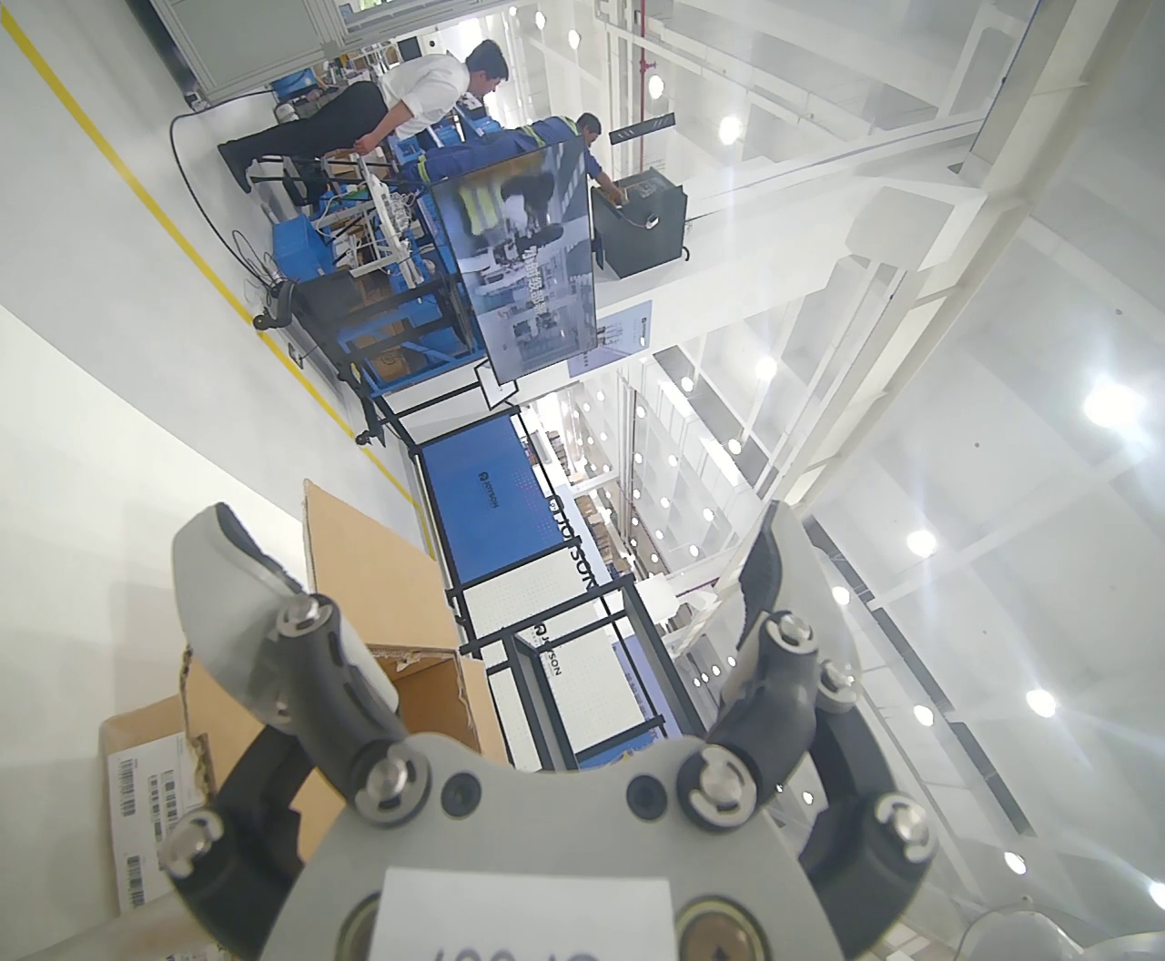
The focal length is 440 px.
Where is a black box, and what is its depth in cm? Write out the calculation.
Position in the image: (633, 248)
Edge pixels: (628, 177), (657, 264)
Size in the image = √((657 - 628)² + (264 - 177)²) = 92 px
True size ≈ 71.1 cm
Depth = focal length × true size / size in the image = 440 × 71.1 / 92 = 340.0 cm
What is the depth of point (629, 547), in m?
7.40
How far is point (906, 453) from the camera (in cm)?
676.5
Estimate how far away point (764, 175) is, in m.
4.04
